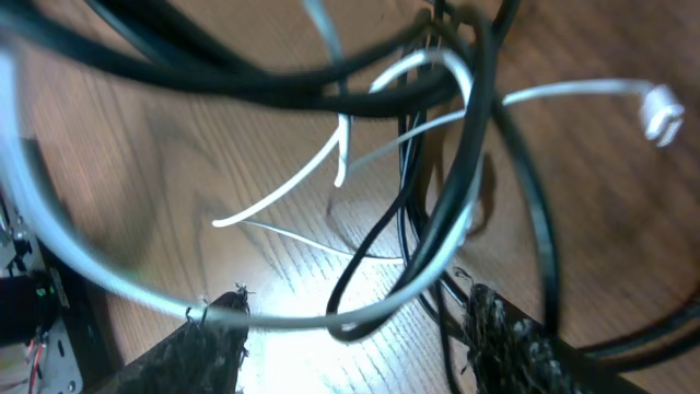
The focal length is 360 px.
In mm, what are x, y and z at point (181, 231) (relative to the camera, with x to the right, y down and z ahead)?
(-144, 32, 307)

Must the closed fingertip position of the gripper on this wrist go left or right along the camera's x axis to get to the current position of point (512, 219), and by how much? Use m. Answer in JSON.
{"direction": "right", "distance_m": 0.093}

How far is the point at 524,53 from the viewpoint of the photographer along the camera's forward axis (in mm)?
204

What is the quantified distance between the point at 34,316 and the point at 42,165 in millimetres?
186

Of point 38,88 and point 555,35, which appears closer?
point 555,35

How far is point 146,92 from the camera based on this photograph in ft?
1.124

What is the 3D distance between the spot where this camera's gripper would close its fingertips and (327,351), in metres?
0.162

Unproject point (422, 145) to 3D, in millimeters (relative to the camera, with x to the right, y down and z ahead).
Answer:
(47, -31, 221)

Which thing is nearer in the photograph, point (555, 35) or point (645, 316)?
point (645, 316)

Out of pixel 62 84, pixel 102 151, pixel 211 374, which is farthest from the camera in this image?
pixel 62 84

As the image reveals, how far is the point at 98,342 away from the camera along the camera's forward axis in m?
0.335

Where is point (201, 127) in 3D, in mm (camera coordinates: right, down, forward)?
(-126, -59, 307)

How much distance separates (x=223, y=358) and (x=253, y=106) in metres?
0.234

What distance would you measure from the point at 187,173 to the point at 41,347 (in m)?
0.214

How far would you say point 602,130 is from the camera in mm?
184

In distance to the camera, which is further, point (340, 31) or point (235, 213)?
point (235, 213)

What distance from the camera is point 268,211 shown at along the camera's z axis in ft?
0.886

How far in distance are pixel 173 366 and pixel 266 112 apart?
0.239 m

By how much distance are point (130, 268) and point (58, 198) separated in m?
0.147

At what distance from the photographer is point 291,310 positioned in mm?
254

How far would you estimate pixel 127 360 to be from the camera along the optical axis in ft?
1.065

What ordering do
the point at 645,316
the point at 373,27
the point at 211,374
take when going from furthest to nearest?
the point at 373,27
the point at 645,316
the point at 211,374

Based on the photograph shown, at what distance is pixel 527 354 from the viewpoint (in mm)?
65

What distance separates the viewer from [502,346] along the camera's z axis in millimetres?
75

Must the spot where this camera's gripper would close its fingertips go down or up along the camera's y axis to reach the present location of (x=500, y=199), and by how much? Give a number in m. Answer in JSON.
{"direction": "up", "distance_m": 0.032}

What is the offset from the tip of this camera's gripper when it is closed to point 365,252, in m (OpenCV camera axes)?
(0.013, 0.003, 0.139)

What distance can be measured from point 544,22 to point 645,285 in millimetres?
149
